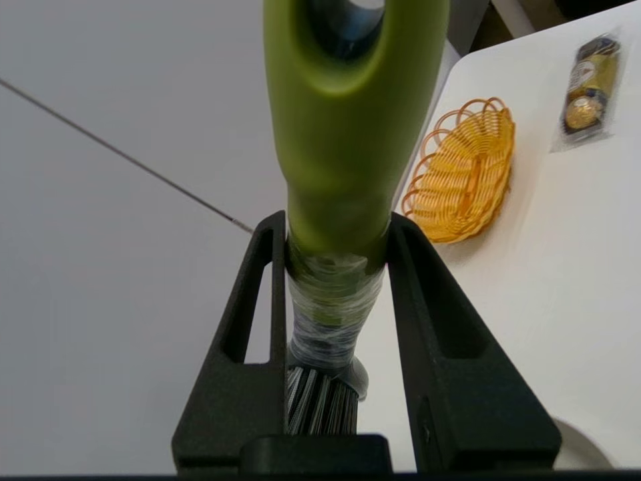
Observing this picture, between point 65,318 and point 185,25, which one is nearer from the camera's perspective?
point 65,318

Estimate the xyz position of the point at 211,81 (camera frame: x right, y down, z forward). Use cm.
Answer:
(-11.4, -16.4, 44.4)

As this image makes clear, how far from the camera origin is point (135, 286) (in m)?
0.407

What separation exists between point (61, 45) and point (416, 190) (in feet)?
1.304

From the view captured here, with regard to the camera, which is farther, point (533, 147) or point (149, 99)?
point (533, 147)

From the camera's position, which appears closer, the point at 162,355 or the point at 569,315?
the point at 569,315

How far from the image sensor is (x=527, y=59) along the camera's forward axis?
1.880 feet

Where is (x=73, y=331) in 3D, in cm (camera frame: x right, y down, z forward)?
(-22.2, 8.1, 37.6)

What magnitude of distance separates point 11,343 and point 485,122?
0.542 metres

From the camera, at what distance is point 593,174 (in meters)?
0.431

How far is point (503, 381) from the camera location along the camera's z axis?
0.242 feet

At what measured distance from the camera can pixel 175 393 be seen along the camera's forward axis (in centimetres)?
43.3

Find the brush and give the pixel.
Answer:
(347,153)

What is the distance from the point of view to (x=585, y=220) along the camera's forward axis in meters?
0.415

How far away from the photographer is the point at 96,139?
38.3 cm

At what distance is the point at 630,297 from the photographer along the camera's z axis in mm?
357

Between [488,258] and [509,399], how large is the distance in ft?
1.417

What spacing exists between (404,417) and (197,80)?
41.2 cm
